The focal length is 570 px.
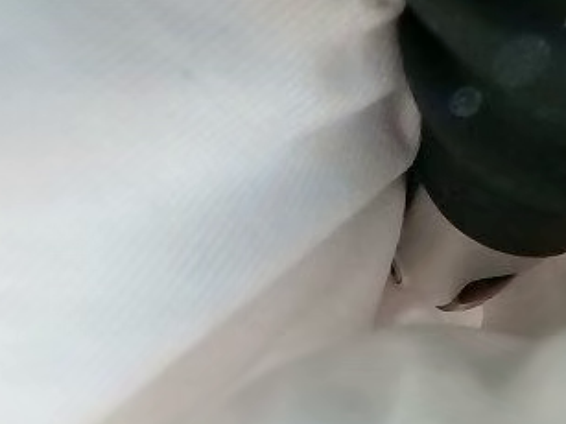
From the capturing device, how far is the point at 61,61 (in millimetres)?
78

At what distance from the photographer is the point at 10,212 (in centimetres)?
8.2

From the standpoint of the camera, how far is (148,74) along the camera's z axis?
7.8 cm

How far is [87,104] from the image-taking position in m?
0.079

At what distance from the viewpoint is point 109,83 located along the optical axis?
78 mm

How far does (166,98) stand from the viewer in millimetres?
79

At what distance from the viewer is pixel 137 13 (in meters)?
0.078

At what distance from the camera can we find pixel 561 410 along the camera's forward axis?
0.321ft

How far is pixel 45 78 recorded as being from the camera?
7.8 cm
